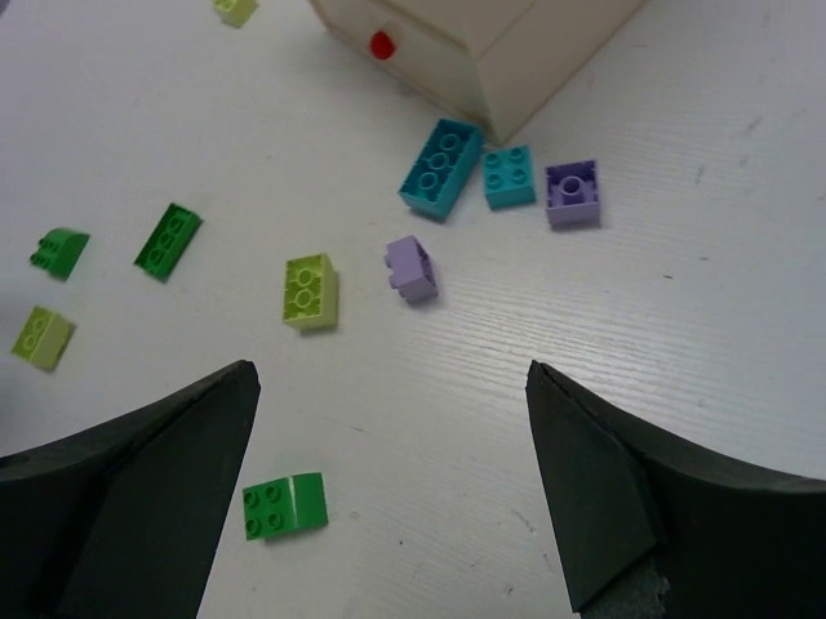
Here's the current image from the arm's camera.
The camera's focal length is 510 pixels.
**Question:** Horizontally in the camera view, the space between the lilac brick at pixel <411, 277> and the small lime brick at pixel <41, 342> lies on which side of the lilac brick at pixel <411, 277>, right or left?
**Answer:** left

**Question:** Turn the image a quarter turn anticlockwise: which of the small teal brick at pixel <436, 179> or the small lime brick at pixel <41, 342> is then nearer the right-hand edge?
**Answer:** the small lime brick

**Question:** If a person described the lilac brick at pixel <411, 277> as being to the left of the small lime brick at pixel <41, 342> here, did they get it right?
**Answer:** no

